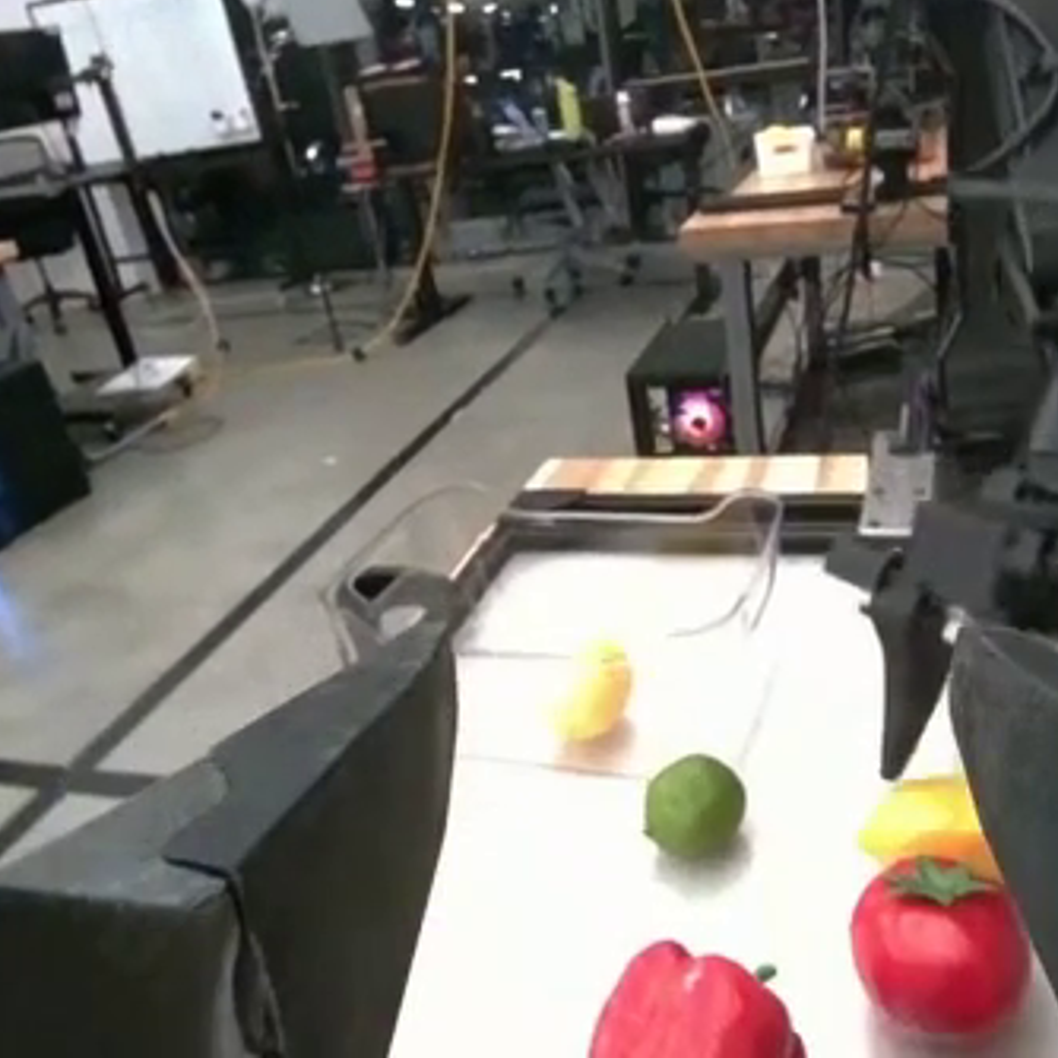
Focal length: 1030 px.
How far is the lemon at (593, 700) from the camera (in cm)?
59.8
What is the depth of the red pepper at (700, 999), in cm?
38.6
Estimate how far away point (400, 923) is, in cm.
8.8
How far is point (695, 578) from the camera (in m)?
0.772
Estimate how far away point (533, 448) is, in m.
3.311
